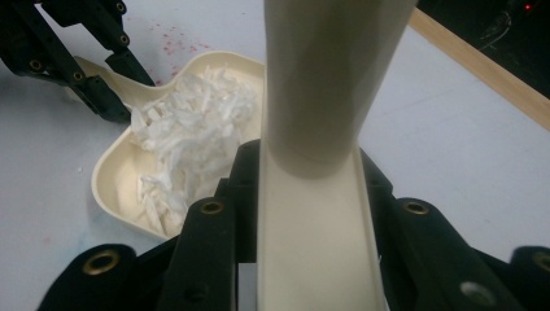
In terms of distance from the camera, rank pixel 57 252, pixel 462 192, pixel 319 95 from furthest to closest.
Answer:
pixel 462 192 > pixel 57 252 > pixel 319 95

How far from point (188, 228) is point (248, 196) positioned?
0.068 feet

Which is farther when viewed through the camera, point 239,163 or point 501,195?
point 501,195

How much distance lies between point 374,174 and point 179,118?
16.8 centimetres

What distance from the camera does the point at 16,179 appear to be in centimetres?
18.5

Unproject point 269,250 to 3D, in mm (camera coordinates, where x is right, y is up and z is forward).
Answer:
(-1, -24, 69)

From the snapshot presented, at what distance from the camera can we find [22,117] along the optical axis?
0.704 feet

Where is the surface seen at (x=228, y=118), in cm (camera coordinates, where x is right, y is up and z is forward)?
(-3.6, 2.9, 22.6)

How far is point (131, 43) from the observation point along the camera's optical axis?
0.931 feet

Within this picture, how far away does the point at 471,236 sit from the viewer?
201 millimetres

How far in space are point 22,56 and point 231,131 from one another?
0.133 m

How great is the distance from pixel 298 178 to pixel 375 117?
20.5 cm

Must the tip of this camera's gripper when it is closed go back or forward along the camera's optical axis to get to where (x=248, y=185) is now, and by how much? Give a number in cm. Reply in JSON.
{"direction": "back", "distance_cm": 2.9}

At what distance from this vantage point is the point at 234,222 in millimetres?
68

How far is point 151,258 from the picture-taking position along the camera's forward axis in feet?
0.216

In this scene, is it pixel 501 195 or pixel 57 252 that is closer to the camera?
pixel 57 252

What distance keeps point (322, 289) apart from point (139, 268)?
0.135ft

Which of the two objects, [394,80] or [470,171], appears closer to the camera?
[470,171]

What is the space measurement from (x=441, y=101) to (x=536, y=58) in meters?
1.651

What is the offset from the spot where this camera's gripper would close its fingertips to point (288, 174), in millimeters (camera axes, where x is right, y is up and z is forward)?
(-5, 1, -30)

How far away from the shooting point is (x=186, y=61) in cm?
27.7

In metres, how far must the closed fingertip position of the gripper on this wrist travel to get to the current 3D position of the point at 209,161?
0.111

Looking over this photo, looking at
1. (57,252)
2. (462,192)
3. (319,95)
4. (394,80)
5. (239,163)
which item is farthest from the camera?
(394,80)

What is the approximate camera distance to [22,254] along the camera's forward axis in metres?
0.160

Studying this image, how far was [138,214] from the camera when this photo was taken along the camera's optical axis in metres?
0.181

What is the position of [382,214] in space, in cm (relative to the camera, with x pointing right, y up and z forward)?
(3.0, -1.7, 7.8)

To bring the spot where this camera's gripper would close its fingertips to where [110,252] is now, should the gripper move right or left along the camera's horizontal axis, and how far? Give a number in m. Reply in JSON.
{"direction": "left", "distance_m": 0.044}
